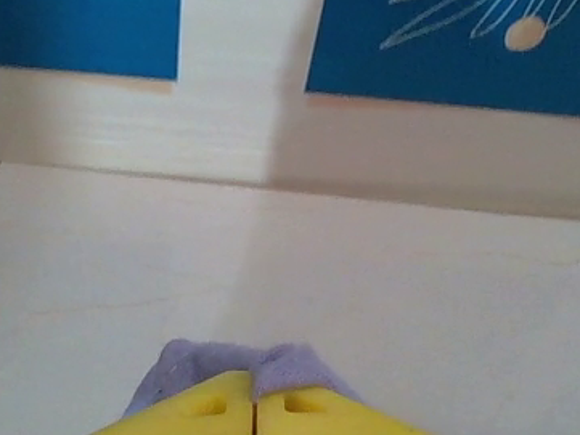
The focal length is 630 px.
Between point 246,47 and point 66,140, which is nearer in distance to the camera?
point 246,47

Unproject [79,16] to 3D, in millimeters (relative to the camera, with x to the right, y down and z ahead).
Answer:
(-184, -176, 530)

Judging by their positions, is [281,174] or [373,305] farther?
[281,174]

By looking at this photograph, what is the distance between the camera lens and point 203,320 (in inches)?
22.37

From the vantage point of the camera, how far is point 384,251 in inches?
25.86

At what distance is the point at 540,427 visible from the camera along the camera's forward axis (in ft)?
1.822

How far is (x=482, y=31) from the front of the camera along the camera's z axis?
567mm

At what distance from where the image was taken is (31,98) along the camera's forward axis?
59.3 cm

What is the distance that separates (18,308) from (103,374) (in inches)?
3.98

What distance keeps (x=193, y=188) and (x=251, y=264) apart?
0.114 meters

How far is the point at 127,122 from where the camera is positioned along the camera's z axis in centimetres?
62.2

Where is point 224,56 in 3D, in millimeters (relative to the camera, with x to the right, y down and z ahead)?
(-61, -148, 571)

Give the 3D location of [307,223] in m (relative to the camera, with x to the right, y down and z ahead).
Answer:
(0.018, 0.006, 0.665)

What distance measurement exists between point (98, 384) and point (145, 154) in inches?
9.69

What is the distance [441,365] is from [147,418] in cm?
53.3

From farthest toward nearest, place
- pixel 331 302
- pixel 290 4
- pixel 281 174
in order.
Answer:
pixel 281 174
pixel 331 302
pixel 290 4

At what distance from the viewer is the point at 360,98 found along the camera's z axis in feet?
2.021

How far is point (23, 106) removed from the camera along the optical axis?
0.599 meters

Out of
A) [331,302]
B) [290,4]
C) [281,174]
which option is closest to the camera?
[290,4]

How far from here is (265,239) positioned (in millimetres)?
641

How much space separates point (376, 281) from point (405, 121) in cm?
16.3

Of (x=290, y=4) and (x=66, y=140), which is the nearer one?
(x=290, y=4)

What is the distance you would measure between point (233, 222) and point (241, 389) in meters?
0.566
